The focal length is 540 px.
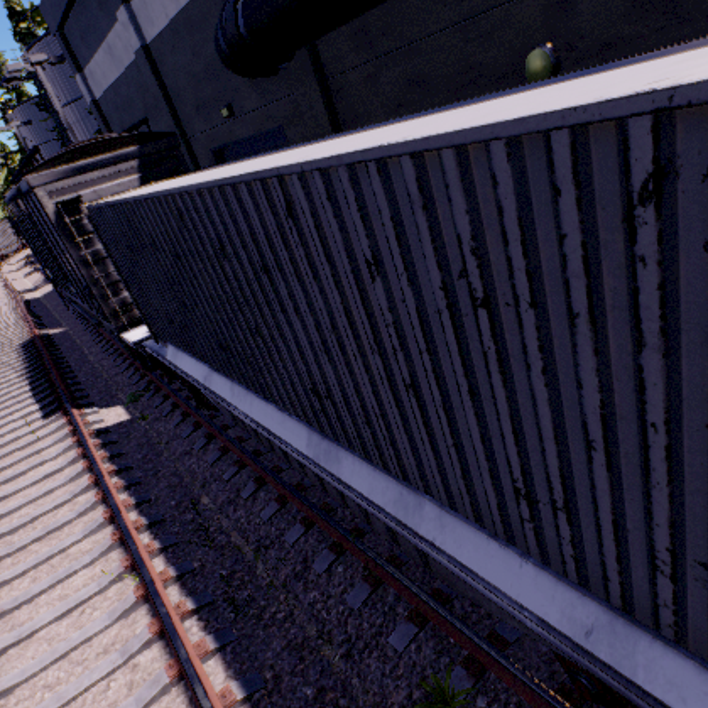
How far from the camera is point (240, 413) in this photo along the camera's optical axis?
7018 mm

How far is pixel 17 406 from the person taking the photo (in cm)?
1583

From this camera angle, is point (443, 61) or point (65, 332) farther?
point (65, 332)

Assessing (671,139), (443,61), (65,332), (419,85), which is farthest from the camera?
(65,332)

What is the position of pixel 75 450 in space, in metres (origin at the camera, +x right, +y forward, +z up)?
(-5.61, 11.75, -2.04)

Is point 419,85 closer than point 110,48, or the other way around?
point 419,85

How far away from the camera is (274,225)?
398 centimetres

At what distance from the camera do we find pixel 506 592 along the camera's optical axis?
3172 mm

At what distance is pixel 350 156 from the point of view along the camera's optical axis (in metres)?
2.80

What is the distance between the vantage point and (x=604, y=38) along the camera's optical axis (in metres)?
6.16

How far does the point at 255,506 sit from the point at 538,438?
5.97m

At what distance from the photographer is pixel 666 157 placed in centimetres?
151

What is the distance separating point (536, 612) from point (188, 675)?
367 cm

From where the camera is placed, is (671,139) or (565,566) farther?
(565,566)

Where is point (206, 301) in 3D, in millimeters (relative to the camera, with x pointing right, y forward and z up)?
(-1650, 6620, 568)

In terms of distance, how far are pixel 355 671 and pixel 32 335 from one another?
75.1 ft

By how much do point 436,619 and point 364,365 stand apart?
272cm

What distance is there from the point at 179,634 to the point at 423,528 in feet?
11.2

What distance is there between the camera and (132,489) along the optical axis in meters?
9.36

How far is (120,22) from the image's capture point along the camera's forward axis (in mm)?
18047

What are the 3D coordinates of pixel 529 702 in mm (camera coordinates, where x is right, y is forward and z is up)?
(1379, 3862, -2739)

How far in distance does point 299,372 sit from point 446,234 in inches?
113

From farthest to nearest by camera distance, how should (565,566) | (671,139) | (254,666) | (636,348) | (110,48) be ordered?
(110,48) > (254,666) > (565,566) > (636,348) > (671,139)
